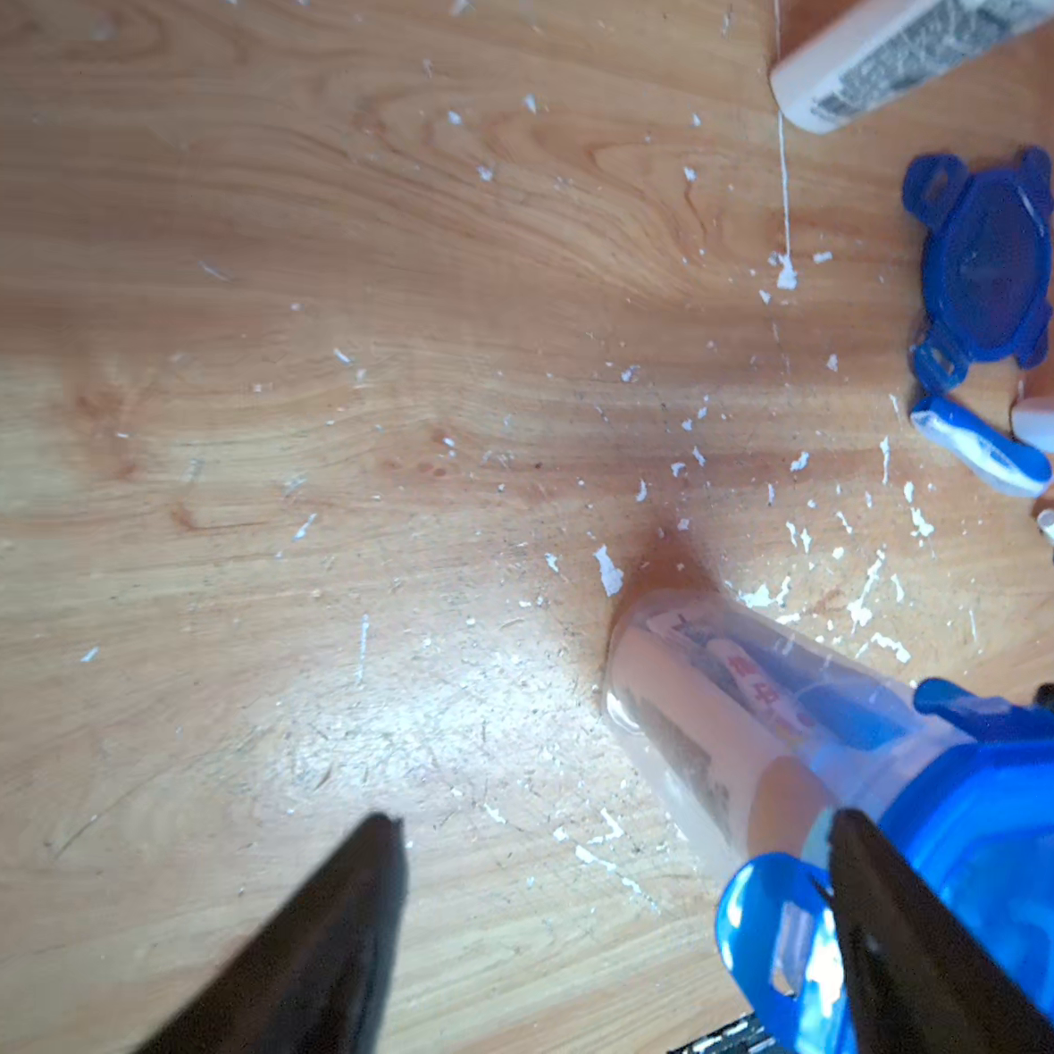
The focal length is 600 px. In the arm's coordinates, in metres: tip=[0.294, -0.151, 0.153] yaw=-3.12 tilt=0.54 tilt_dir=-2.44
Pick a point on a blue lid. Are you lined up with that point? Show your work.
Blue lid: at (989, 211)
Going straight down, the gripper lands at: (455, 601)
Gap right in the picture ≈ 0.255 m
Gap up in the picture ≈ 0.152 m
Picture right, in the arm's axes = (cos(yaw), sin(yaw)) = (cos(-3.12), sin(-3.12)) = (-1.000, -0.022)
Picture up, in the arm's axes = (-sin(yaw), cos(yaw)) = (0.022, -1.000)
Move = gap right * picture right + gap up * picture up = 0.255 * (-1.000, -0.022) + 0.152 * (0.022, -1.000) = (-0.252, -0.158) m
Target = tip + move = (0.294, -0.151) + (-0.252, -0.158) = (0.042, -0.309) m
Distance to move = sqrt((-0.252)^2 + (-0.158)^2) = 0.297 m
Lined up (within 0.02 m)? 0.297 >= 0.02, so no
